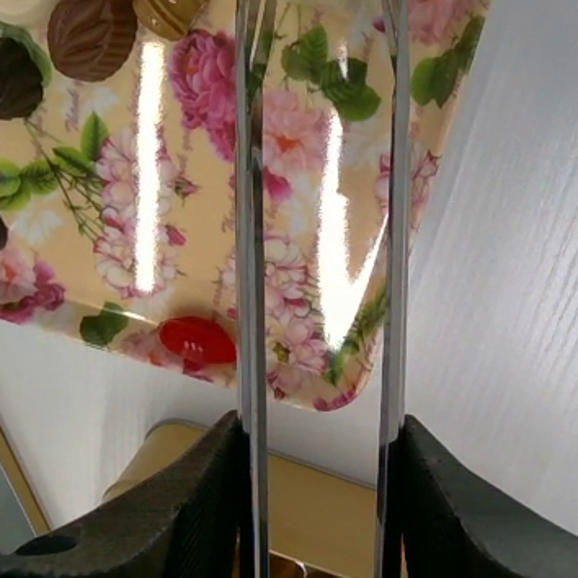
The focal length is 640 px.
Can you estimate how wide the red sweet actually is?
Approximately 2.0 centimeters
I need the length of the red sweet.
Approximately 3.0 centimeters
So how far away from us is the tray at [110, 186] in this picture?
Approximately 25.2 centimeters
